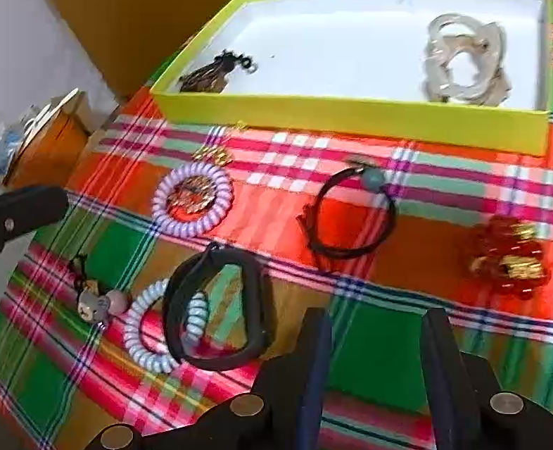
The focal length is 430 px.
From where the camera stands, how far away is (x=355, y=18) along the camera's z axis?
0.33 m

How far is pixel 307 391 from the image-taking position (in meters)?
0.09

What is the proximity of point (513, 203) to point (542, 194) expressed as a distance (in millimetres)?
17

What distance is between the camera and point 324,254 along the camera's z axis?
0.22 m

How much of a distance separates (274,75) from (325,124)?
0.09 m

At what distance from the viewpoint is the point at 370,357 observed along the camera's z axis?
183 millimetres

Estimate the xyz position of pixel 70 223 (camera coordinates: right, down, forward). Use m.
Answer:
(-0.169, 0.000, 0.324)

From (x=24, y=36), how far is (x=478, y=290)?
1252mm

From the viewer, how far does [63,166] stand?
890 mm

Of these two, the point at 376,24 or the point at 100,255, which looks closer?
the point at 100,255

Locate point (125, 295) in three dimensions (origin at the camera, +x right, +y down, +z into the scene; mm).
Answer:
(-96, 43, 257)

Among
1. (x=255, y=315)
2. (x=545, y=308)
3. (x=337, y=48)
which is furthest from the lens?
(x=337, y=48)

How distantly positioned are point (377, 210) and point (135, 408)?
0.559 feet

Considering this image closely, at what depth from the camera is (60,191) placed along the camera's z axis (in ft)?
0.69

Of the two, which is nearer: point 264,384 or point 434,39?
point 264,384

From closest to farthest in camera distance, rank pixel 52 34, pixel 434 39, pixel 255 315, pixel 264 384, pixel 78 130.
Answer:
pixel 264 384, pixel 255 315, pixel 434 39, pixel 78 130, pixel 52 34

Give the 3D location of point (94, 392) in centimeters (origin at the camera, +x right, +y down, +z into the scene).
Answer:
(-11.2, 9.7, 22.8)

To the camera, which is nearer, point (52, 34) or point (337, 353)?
point (337, 353)

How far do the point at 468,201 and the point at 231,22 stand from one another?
28.6 cm

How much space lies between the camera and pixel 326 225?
230 millimetres

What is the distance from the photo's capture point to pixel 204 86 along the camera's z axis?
0.33m

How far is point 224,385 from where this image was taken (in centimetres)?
20.1

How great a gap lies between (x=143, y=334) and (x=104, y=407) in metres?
0.05
